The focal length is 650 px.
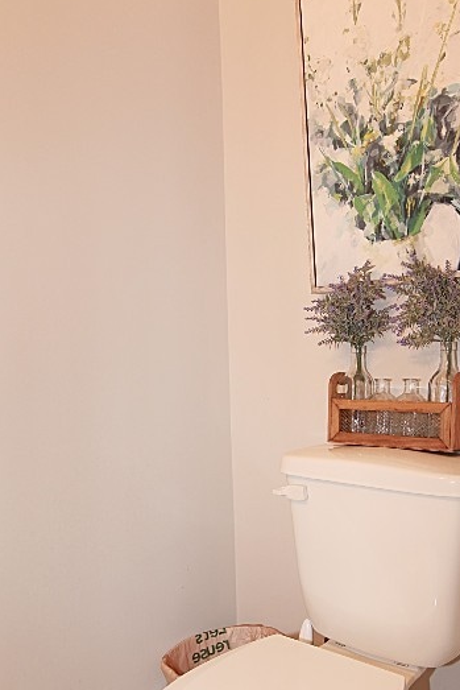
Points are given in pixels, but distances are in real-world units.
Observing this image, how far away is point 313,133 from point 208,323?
544 millimetres

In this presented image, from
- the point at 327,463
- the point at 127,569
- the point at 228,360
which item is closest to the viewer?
the point at 327,463

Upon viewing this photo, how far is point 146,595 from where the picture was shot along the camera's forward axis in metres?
1.55

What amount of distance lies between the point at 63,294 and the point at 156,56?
67cm

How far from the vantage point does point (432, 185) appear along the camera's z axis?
4.48ft

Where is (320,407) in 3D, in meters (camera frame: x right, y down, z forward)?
(0.23, 0.15, 1.58)

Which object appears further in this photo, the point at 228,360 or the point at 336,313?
the point at 228,360

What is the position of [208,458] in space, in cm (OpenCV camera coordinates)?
(-6, 31, 173)

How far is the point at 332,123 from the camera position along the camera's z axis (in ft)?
5.04

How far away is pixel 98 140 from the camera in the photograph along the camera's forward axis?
152 cm

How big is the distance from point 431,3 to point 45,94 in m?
0.83

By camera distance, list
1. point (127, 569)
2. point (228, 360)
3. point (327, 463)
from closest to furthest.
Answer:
1. point (327, 463)
2. point (127, 569)
3. point (228, 360)

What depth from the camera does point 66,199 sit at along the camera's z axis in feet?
4.73

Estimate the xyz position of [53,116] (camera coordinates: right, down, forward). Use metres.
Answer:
(-0.37, -0.48, 1.43)

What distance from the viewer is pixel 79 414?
1.44 m

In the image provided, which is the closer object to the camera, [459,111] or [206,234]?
[459,111]

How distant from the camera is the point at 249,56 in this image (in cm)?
177

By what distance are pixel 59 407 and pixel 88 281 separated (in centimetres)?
29

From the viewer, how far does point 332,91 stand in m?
1.54

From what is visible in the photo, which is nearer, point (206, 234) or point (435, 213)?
point (435, 213)

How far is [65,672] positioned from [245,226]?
117cm

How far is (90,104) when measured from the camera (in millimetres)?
1506

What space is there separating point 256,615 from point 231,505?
0.31 meters
